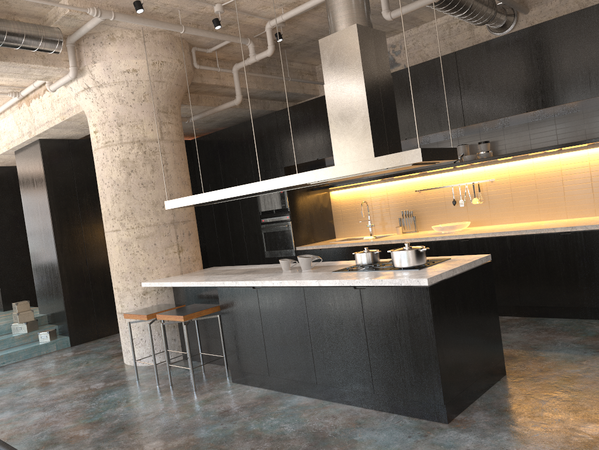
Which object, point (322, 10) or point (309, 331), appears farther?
point (322, 10)

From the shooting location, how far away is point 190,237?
6130 mm

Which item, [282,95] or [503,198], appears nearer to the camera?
[503,198]

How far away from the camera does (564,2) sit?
5963mm

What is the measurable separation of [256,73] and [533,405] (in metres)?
5.22

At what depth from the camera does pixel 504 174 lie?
6.63 m

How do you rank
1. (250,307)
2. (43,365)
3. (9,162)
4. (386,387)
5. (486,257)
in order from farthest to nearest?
(9,162)
(43,365)
(250,307)
(486,257)
(386,387)

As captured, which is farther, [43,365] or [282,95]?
[282,95]

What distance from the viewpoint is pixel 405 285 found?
3.41 meters

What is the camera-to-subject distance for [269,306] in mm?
4323

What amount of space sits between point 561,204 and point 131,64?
17.0 ft

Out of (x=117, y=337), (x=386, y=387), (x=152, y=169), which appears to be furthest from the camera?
(x=117, y=337)

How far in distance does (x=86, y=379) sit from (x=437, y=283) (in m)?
4.12

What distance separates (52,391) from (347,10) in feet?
15.3

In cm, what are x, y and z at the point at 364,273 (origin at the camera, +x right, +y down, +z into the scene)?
(49, 37, 391)

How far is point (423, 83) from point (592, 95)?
6.02 ft

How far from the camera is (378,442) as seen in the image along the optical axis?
3215 mm

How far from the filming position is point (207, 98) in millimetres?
7464

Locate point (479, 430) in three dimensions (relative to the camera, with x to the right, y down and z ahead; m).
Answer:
(1.10, 1.26, 3.18)

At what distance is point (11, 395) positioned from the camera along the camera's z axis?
17.8 ft

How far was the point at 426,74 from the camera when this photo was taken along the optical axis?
20.0 feet

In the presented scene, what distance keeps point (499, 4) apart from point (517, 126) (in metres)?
1.50

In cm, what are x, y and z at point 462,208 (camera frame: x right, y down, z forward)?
(222, -23, 706)
